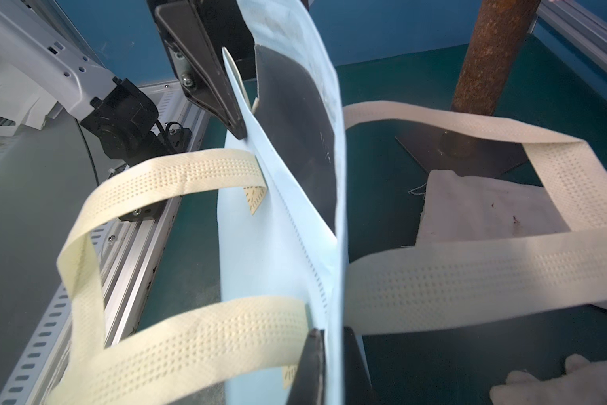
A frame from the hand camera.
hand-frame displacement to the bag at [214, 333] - Left by 3.5 cm, up by 0.9 cm, back by 0.3 cm
